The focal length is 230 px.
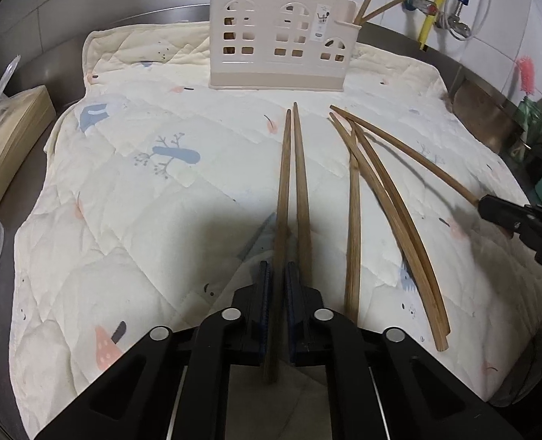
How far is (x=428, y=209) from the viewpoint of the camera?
0.171m

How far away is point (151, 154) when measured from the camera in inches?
6.92

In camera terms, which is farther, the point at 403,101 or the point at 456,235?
the point at 403,101

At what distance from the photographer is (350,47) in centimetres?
23.5

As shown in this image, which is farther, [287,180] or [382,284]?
[287,180]

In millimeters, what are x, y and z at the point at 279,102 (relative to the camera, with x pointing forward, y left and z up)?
(247, -9, 137)

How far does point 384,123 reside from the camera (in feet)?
0.818

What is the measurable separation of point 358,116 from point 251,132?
0.139 m

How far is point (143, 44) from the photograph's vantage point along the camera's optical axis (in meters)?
0.229

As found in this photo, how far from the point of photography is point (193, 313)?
0.111 metres

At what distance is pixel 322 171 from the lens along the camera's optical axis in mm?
184

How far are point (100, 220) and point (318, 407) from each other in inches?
7.00

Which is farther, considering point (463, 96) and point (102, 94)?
point (463, 96)

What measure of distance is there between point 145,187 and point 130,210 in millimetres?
22

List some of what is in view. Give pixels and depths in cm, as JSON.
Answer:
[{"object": "beige utensil holder", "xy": [279, 40], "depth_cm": 21.4}, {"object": "quilted mat", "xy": [143, 192], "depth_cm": 15.2}]

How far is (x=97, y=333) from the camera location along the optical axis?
0.092m

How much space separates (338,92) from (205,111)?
191 mm

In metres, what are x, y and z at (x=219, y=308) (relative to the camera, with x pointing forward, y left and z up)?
(0.114, 0.027, -0.047)
